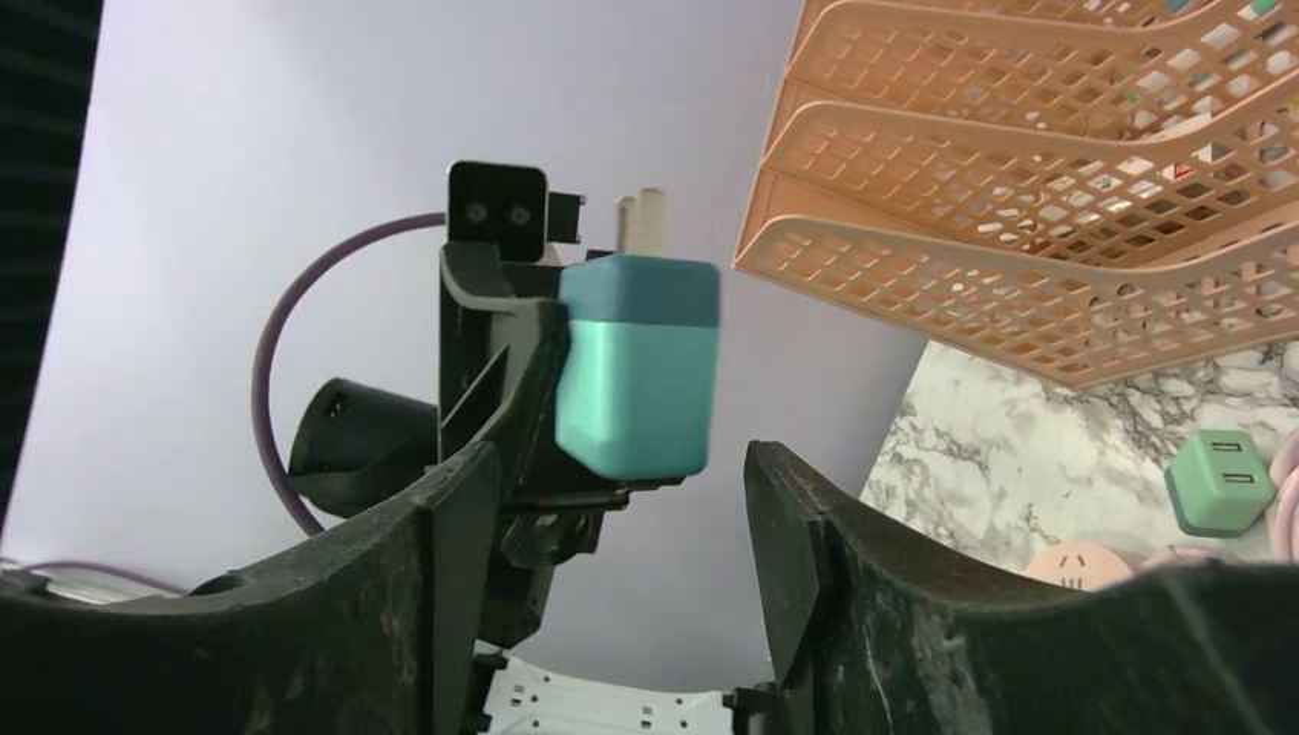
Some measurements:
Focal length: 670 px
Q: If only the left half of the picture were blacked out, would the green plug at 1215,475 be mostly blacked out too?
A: no
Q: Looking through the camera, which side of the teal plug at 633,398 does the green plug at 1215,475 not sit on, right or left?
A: left
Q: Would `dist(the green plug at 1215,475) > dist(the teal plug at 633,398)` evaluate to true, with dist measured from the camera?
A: yes
